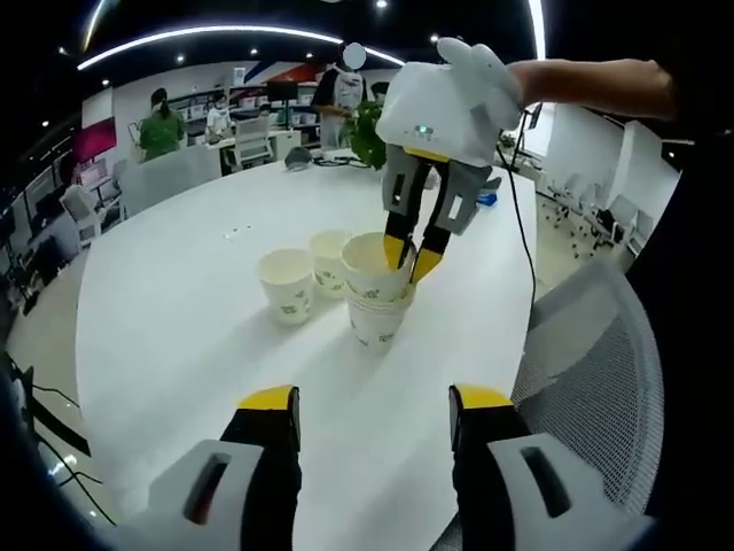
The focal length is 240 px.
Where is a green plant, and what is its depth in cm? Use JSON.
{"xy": [368, 146], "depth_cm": 77.9}
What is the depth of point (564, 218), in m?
3.380
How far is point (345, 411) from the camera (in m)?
0.231
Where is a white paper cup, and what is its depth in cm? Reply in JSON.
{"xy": [287, 269], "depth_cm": 28.2}
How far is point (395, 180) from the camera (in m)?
0.189
